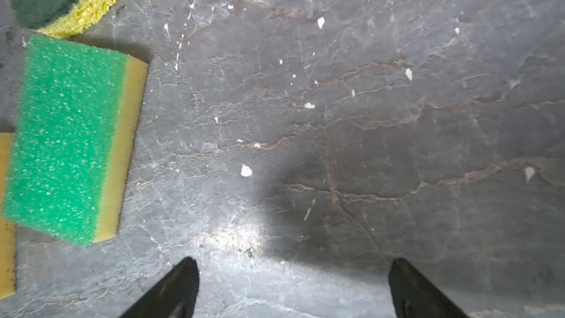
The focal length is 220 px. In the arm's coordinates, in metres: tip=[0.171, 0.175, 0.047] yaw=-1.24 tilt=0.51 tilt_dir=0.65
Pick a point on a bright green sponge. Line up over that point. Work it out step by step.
Bright green sponge: at (83, 87)
Going straight down, the gripper lands at: (304, 230)
Error right in the image ≈ -0.134 m
Error up in the image ≈ 0.082 m
Image right, in the arm's axes = (cos(yaw), sin(yaw)) = (cos(-1.24), sin(-1.24)) = (0.325, -0.946)
Image up, in the arm's axes = (-sin(yaw), cos(yaw)) = (0.946, 0.325)
Move = error right × image right + error up × image up = -0.134 × (0.325, -0.946) + 0.082 × (0.946, 0.325) = (0.034, 0.153) m
Target = tip + move = (0.171, 0.175) + (0.034, 0.153) = (0.205, 0.328) m
Distance to move = √(0.034² + 0.153²) = 0.157 m
Lined up to begin with (within 0.02 m)? 0.157 ≥ 0.02, so no
